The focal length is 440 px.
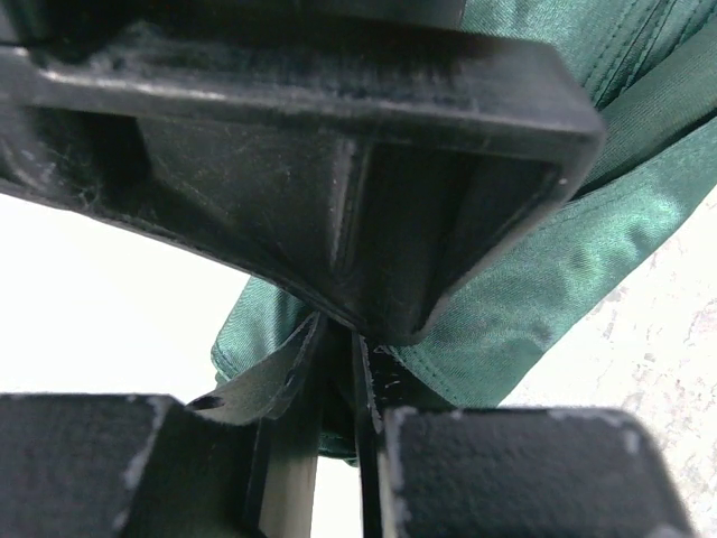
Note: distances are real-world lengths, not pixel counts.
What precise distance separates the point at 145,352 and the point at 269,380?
0.10 m

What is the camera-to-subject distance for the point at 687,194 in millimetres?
140

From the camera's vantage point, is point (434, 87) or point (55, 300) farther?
point (55, 300)

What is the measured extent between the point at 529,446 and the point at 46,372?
0.20 metres

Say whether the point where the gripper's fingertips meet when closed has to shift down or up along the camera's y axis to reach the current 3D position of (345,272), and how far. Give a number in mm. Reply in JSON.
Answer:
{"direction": "up", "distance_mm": 17}

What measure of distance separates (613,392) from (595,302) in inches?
1.45

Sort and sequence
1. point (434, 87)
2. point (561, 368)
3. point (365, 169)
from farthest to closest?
point (561, 368) > point (365, 169) > point (434, 87)

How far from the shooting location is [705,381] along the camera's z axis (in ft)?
0.51

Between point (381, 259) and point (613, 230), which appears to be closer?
point (381, 259)

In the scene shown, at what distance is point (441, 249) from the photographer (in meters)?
0.08

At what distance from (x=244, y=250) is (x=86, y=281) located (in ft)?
0.38

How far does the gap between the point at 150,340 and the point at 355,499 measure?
0.333 ft

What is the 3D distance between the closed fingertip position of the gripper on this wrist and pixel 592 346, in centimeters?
9.0

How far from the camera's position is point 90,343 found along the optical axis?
0.17m

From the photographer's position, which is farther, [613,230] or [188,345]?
[188,345]

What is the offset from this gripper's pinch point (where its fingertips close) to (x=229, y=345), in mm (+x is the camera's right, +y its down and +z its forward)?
(-38, 8, 2)

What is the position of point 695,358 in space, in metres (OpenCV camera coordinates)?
(0.120, 0.031, 0.153)

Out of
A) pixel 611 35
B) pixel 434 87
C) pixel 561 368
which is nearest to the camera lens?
pixel 434 87

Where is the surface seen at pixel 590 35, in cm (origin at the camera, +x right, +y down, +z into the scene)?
(7.2, -7.3, 13.3)

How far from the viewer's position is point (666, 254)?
147 millimetres

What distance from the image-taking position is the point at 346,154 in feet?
0.20

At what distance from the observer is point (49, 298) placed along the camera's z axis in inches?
6.52

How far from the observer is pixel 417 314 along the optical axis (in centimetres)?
9.6

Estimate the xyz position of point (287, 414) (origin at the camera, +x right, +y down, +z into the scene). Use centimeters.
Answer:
(-1.2, 2.4, 7.5)

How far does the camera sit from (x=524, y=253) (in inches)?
5.63

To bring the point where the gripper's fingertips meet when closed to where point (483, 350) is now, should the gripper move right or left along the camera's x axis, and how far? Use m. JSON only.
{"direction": "right", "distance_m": 0.049}
